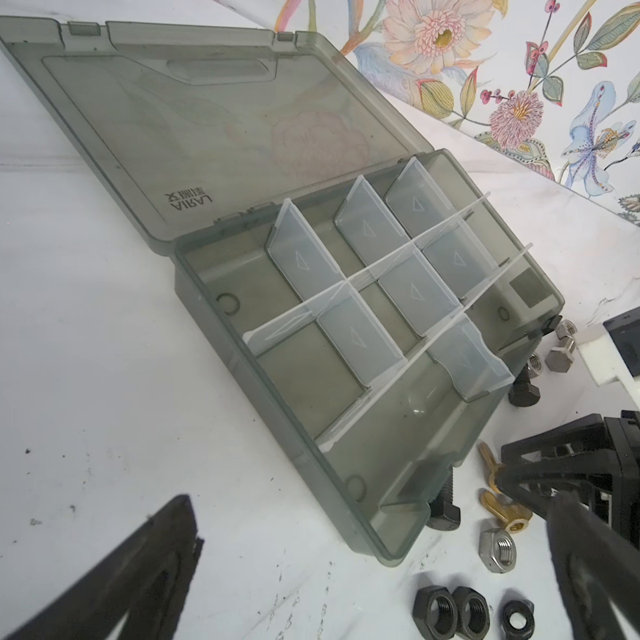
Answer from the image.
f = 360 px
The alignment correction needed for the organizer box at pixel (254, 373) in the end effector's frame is 2.4 in left and 1.0 in down.
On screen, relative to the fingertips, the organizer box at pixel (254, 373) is higher.
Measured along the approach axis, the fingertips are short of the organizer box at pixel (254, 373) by 3.7 in.
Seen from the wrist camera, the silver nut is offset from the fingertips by 3.5 in right.
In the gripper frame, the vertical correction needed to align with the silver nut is 6.6 in down.
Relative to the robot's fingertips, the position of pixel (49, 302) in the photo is higher.
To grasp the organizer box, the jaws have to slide left.
